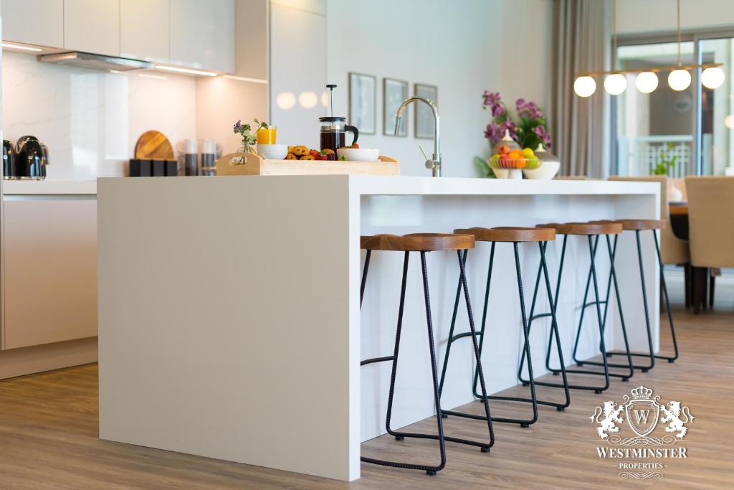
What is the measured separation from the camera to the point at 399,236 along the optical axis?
9.84 ft

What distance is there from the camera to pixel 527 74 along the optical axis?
992 centimetres

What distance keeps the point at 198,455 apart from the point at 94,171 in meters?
2.89

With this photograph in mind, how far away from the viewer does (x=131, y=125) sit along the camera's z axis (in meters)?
5.64

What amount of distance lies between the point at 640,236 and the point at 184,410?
119 inches

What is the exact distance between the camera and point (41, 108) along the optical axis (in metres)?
5.10

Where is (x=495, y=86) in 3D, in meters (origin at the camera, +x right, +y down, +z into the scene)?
(1.41, -1.73, 9.81)

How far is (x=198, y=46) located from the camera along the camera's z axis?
5.68 m

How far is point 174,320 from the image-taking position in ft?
10.1

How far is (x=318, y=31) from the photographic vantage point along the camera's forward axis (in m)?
6.29

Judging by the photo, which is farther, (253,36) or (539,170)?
(253,36)

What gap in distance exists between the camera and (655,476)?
9.04ft

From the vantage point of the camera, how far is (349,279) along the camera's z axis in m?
2.64

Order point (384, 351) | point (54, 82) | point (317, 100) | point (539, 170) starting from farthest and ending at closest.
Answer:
1. point (317, 100)
2. point (54, 82)
3. point (539, 170)
4. point (384, 351)

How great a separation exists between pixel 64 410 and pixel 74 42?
7.24ft

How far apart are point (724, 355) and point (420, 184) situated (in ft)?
8.82

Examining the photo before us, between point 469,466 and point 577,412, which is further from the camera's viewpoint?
point 577,412

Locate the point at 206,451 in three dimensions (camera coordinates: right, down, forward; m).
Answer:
(-0.54, 0.69, 2.99)

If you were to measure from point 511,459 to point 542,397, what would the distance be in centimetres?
98

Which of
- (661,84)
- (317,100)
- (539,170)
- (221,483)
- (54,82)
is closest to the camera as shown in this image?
(221,483)

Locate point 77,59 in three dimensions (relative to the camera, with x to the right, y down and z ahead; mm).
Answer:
(-1601, -1027, 4969)

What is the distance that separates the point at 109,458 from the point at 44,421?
2.07ft
